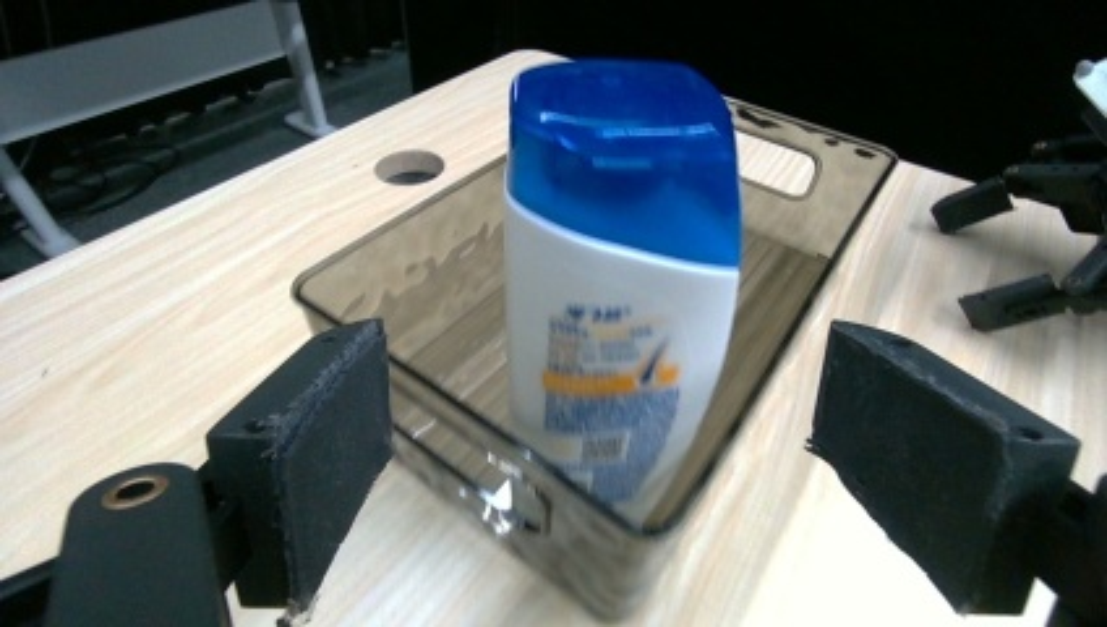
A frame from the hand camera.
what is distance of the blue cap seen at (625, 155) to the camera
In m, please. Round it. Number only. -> 0.10
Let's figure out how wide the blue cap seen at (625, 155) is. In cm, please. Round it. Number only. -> 4
